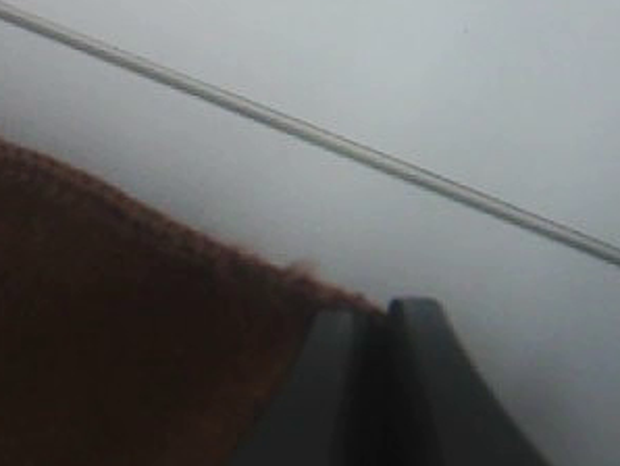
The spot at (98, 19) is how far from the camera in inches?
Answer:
9.6 inches.
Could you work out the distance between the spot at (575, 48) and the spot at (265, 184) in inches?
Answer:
3.1 inches.
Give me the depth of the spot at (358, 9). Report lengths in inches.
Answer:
9.5 inches.
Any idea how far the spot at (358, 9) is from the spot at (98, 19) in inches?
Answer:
2.4 inches.
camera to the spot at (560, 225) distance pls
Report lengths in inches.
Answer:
8.7 inches.
